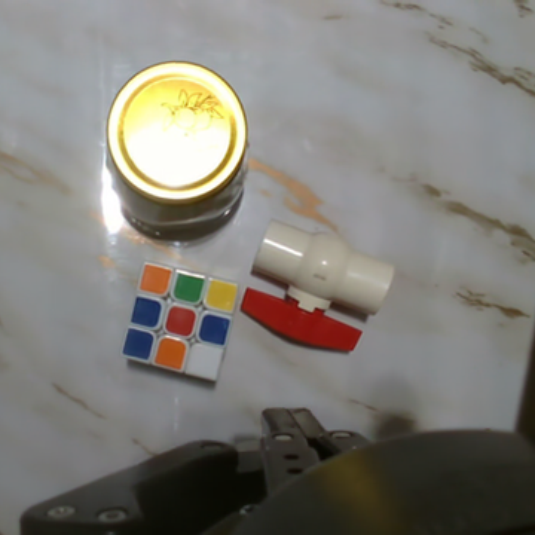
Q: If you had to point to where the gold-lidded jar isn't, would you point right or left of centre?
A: right
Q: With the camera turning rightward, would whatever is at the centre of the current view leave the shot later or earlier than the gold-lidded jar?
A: later
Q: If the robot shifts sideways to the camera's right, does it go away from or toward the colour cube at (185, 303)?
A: away from
